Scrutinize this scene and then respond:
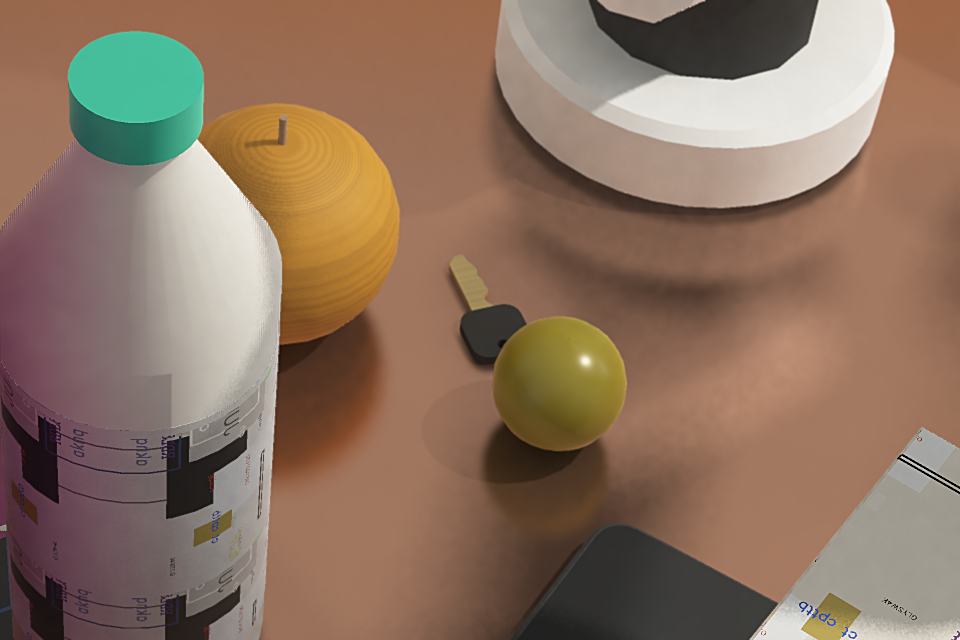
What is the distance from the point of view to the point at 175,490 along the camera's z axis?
0.64 m

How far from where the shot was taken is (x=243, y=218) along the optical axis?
24.40 inches

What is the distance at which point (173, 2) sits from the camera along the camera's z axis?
0.91m

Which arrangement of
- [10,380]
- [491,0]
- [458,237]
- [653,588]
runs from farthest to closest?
[491,0] > [458,237] > [653,588] > [10,380]

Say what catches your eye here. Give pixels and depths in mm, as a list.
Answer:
- key (482, 315): 817 mm
- ball (559, 383): 759 mm

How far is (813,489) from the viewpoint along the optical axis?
0.79m

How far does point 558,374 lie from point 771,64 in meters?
0.16

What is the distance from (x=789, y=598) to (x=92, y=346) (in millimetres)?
182

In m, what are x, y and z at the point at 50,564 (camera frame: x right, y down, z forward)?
(-0.109, 0.062, 0.671)

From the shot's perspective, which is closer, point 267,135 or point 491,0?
point 267,135

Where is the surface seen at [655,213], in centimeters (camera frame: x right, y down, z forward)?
(5.7, -3.5, 86.0)

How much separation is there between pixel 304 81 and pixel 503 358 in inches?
6.34

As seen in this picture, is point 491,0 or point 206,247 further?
point 491,0

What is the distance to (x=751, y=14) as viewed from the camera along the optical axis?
2.738ft

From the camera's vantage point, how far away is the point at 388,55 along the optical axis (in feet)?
2.95

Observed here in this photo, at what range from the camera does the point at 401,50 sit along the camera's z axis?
90.1 cm

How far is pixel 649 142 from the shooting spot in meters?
0.84

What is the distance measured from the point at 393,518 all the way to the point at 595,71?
174 millimetres
